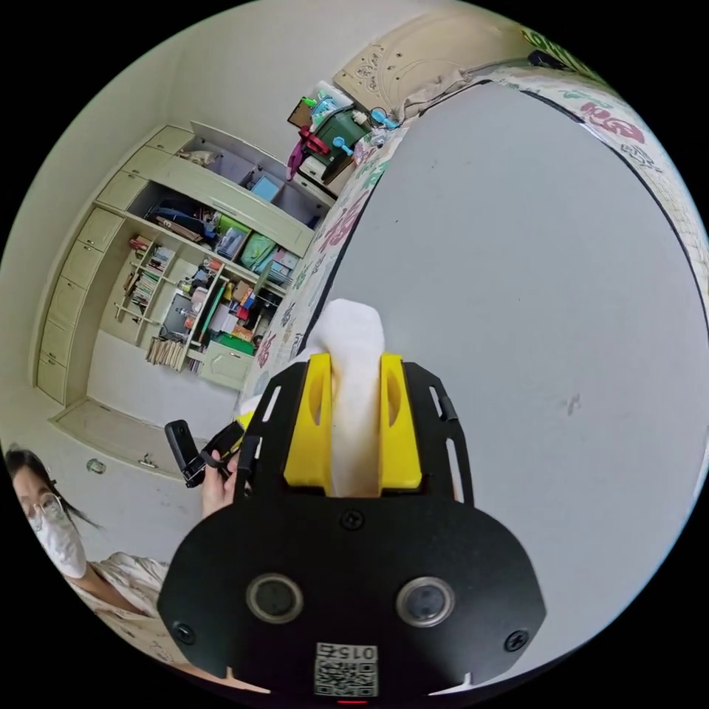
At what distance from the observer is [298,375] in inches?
3.92

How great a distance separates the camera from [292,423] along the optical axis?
0.08 m

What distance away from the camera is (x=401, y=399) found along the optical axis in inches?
3.43

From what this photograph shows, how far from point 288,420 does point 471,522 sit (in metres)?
0.07

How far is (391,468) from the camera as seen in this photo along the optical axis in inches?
2.48

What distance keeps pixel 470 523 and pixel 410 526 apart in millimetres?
17

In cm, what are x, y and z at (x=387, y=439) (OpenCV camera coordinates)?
(1.2, 2.7, 7.2)

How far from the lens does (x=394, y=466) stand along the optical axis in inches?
2.50

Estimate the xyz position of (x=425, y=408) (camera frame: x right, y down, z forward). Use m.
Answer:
(0.029, 0.019, 0.083)

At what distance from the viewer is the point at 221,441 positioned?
22.6cm

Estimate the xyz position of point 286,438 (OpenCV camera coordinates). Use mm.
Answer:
(-25, 28, 72)

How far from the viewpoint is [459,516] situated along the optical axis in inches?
1.70

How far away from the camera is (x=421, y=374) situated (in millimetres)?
100

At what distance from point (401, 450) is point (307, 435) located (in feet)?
0.11

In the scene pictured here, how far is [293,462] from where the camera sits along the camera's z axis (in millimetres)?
65

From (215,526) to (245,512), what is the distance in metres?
0.01

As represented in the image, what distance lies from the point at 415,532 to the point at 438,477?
2.3cm
